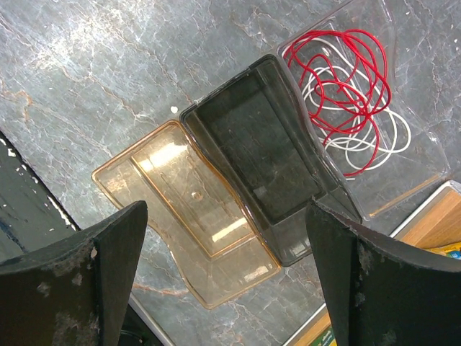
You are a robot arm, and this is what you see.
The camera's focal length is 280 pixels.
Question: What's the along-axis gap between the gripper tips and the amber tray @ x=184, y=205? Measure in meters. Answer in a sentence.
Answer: To be level with the amber tray @ x=184, y=205, the gripper must still advance 0.08 m.

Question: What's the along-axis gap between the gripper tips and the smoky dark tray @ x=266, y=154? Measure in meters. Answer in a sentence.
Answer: To be level with the smoky dark tray @ x=266, y=154, the gripper must still advance 0.11 m.

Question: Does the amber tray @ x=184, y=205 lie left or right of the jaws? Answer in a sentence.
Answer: Relative to my fingers, the amber tray @ x=184, y=205 is on my left.

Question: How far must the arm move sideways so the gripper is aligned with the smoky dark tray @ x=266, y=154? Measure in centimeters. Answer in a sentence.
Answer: The left-right offset of the smoky dark tray @ x=266, y=154 with respect to the end effector is 4 cm right.

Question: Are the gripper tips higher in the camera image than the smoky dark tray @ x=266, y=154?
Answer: No.

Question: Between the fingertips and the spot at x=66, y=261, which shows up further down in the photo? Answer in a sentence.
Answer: The spot at x=66, y=261 is further down in the photo.

